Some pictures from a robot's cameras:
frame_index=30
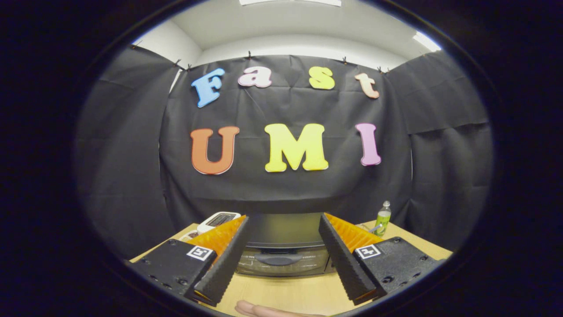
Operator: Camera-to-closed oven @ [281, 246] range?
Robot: Roughly 28.0 centimeters
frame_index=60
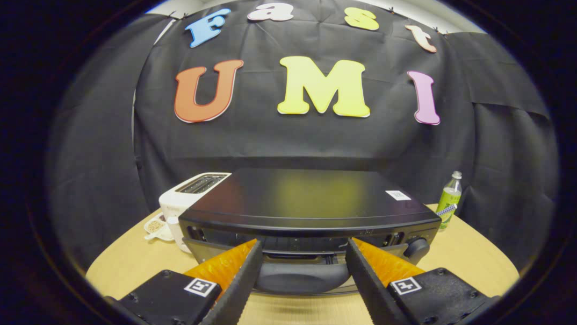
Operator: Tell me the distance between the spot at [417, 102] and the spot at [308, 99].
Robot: Roughly 48.6 centimeters
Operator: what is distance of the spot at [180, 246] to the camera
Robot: Roughly 27.2 centimeters
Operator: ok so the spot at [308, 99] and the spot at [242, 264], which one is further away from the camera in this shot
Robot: The spot at [308, 99]
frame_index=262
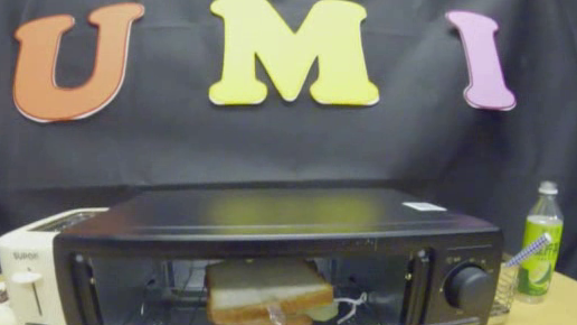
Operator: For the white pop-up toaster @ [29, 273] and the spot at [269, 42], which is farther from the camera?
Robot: The spot at [269, 42]
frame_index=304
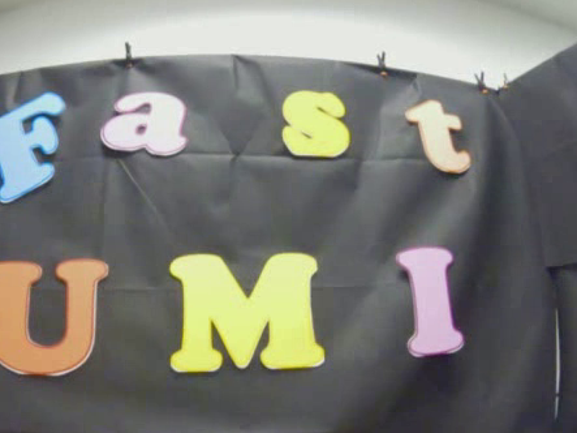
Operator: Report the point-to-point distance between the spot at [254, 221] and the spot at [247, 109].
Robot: Roughly 44.2 centimeters
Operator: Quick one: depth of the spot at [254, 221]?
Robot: Roughly 108.9 centimeters
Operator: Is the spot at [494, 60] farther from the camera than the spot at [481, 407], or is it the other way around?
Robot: The spot at [494, 60]
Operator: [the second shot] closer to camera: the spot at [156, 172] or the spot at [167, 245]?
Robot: The spot at [167, 245]
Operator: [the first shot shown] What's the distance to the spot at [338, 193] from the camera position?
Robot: Roughly 74.2 centimeters
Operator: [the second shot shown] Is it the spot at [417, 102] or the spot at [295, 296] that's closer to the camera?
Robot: The spot at [295, 296]
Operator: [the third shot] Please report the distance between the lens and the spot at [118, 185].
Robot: Roughly 66.5 centimeters
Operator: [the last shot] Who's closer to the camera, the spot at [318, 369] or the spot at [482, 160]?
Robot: The spot at [318, 369]
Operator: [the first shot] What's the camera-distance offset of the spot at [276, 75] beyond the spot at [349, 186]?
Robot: Roughly 13.2 centimeters
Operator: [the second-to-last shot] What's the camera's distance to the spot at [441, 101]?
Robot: Roughly 78.3 centimeters
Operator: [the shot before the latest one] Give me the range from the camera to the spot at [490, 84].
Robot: Roughly 80.8 centimeters
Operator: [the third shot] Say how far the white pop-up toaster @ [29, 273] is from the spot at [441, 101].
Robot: Roughly 83.6 centimeters
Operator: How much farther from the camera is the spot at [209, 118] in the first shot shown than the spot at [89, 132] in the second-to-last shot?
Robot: 12.4 centimeters
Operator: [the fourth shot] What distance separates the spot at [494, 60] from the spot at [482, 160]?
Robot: Roughly 78.7 centimeters
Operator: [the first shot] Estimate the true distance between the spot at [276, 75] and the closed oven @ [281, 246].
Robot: Roughly 115.1 centimeters
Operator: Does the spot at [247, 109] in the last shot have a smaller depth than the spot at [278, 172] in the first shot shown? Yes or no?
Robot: No
